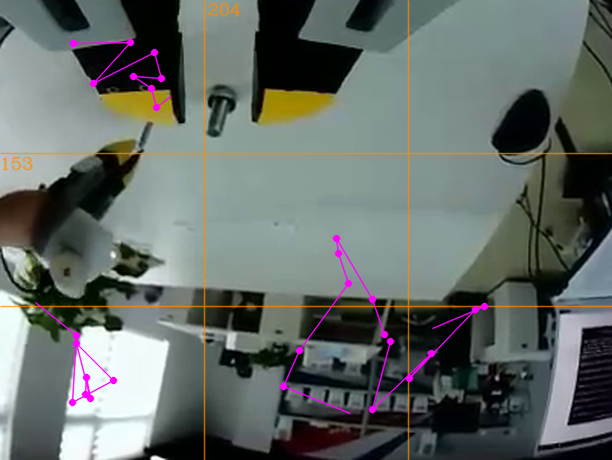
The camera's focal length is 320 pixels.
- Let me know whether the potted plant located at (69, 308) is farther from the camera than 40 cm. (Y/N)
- Y
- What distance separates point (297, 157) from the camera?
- About 48.7 cm
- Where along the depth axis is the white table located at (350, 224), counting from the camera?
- About 67.7 cm
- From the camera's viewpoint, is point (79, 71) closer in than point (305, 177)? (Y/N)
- Y
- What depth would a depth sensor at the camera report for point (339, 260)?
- About 88.6 cm
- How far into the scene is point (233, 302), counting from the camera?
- About 430.6 cm
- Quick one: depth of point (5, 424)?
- About 141.1 cm
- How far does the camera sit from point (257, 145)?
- About 46.6 cm
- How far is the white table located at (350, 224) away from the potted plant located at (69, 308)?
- About 91.0 cm
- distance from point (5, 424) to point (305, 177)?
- About 310.9 cm
